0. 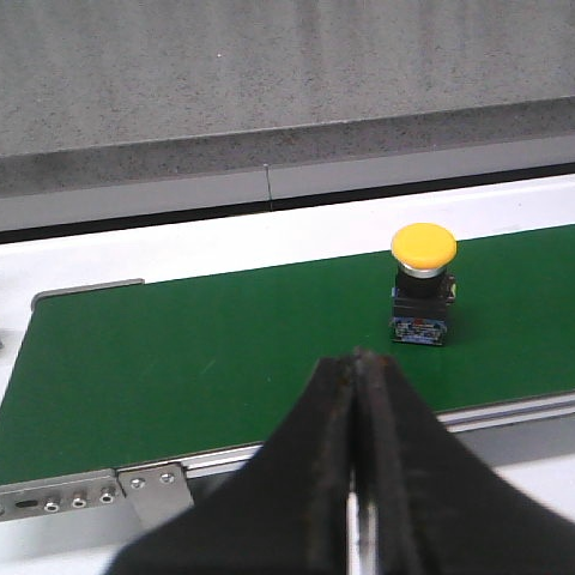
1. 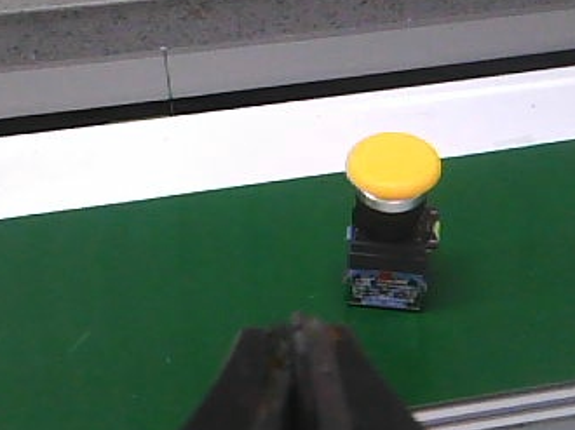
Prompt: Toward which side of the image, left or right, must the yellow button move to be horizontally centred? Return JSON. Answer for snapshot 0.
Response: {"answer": "left"}

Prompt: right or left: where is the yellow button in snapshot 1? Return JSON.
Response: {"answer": "right"}

